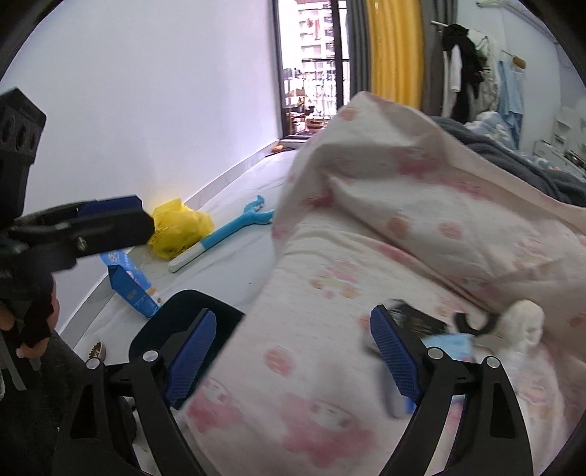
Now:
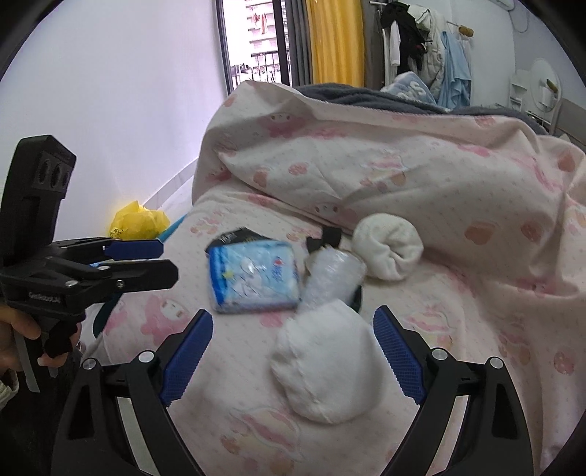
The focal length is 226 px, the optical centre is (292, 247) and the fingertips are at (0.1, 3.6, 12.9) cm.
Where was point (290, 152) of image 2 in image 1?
[435, 204]
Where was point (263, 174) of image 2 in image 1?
[403, 224]
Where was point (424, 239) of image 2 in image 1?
[542, 322]
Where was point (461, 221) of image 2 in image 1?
[572, 312]
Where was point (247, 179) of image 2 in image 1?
[374, 222]
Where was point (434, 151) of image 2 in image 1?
[568, 244]
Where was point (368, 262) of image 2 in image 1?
[513, 346]
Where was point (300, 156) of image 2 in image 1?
[450, 213]
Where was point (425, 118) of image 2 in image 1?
[562, 205]
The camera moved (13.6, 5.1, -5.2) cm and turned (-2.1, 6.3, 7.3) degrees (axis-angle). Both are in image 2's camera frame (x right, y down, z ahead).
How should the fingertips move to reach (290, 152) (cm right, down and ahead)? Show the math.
Match in image 1: (435, 204)
Lens distortion: too large to triangulate
Depth ~ 28.6 cm
Right of the camera ~ -0.3 cm
Down from the camera ~ -12.8 cm
From the fingertips = (right, down, depth) - fingertips = (-0.3, -12.8, 28.6) - (0.1, 3.6, 12.9) = (-0.4, -16.4, 15.7) cm
Between the fingers? no
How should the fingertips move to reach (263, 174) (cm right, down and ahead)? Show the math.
Match in image 1: (403, 224)
Lens distortion: too large to triangulate
Depth ~ 29.8 cm
Right of the camera ~ -4.0 cm
Down from the camera ~ -10.0 cm
From the fingertips = (right, down, depth) - fingertips = (-4.0, -10.0, 29.8) - (0.1, 3.6, 12.9) = (-4.1, -13.6, 16.9) cm
Between the fingers? no
